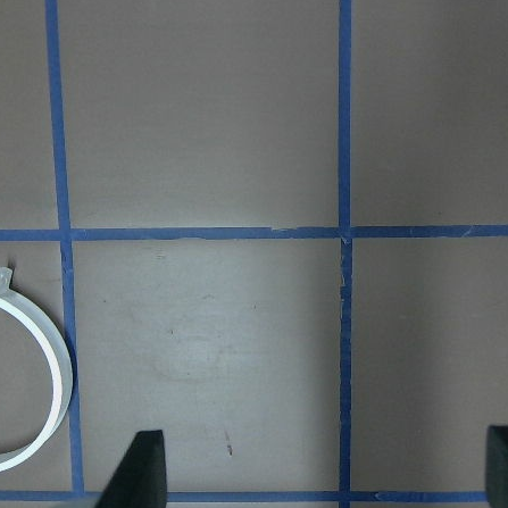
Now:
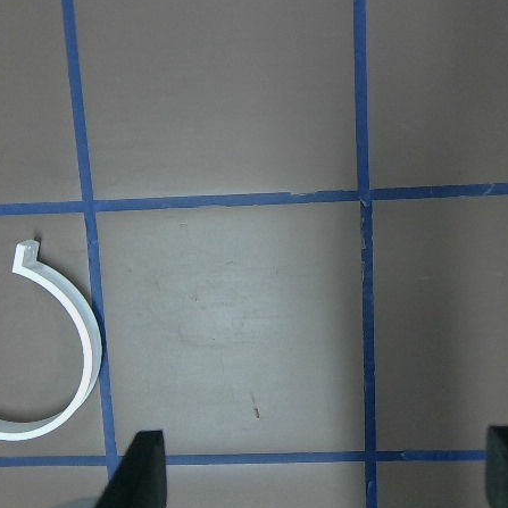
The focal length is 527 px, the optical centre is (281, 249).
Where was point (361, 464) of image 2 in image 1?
[335, 504]
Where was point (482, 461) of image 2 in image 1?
[455, 502]
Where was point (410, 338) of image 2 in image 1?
[388, 377]
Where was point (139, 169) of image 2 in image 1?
[118, 199]
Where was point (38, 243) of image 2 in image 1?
[11, 271]
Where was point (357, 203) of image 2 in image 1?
[337, 240]
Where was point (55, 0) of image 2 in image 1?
[39, 27]
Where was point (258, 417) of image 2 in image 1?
[231, 454]
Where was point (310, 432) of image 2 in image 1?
[284, 471]
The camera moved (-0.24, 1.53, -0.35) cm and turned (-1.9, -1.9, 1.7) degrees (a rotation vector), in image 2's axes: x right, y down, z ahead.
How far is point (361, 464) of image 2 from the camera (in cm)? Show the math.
In image 1: (335, 504)
Lens distortion: small
With the camera's turn undone = (335, 504) rotated by (1.9, 1.9, -1.7) degrees = (359, 482)
Parallax in y = 482 - 464 = 18 px
Pixels from centre = 482 - 249 = 233 px
Depth = (focal length × move down - pixels from centre × move ahead) / parallax = (527 × 1.53 - 233 × (-0.35)) / 18 = (806.31 - (-81.55)) / 18 = 887.86 / 18 = 49.3 cm
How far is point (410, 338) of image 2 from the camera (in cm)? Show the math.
In image 1: (388, 377)
Lens distortion: small
With the camera's turn undone = (388, 377) rotated by (1.9, 1.9, -1.7) degrees = (409, 356)
Parallax in y = 356 - 338 = 18 px
Pixels from centre = 356 - 249 = 107 px
Depth = (focal length × move down - pixels from centre × move ahead) / parallax = (527 × 1.53 - 107 × (-0.35)) / 18 = (806.31 - (-37.45)) / 18 = 843.76 / 18 = 46.9 cm
